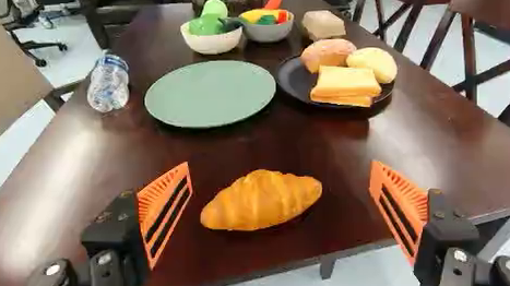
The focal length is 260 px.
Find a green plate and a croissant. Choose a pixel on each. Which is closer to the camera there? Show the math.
Green plate: at (211, 95), depth: about 52.8 cm
Croissant: at (261, 201), depth: about 28.6 cm
Depths: 28.6 < 52.8
Closer: croissant
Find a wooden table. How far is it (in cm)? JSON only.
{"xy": [455, 151], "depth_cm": 40.1}
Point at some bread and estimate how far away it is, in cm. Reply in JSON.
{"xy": [346, 82], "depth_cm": 48.7}
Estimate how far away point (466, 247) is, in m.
0.111
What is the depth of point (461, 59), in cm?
241.0
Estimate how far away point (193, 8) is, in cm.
107.6
